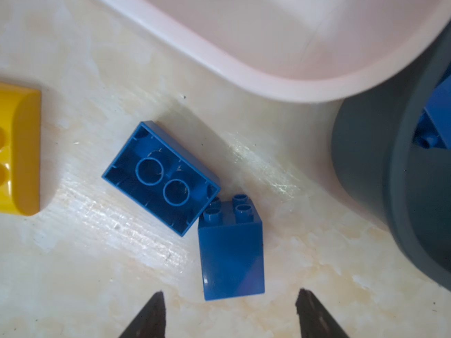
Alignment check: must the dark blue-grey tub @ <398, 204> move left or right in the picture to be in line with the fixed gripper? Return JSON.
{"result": "left"}
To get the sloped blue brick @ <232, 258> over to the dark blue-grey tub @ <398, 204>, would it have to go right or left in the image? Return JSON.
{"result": "right"}
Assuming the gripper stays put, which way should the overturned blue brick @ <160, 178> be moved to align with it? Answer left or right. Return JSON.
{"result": "right"}
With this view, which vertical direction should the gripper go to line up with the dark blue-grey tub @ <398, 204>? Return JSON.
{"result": "up"}
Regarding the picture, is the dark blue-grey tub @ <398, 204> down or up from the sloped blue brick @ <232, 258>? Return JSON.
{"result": "up"}
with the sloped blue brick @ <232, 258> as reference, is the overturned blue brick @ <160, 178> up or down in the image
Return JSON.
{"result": "up"}
